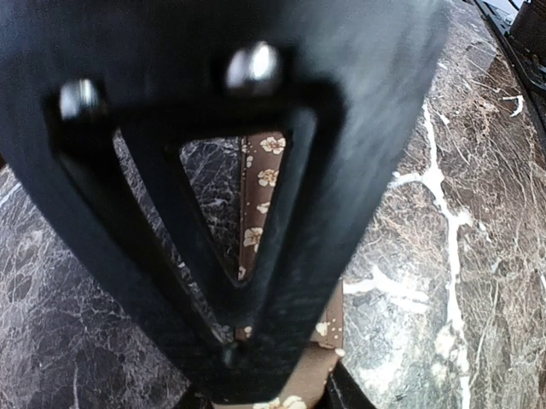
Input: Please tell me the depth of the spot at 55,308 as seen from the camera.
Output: 10.5 cm or so.
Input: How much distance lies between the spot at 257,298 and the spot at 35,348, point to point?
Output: Somewhere around 11.2 cm.
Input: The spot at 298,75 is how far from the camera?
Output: It's 2.9 cm away.
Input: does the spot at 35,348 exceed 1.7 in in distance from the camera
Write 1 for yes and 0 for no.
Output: 1
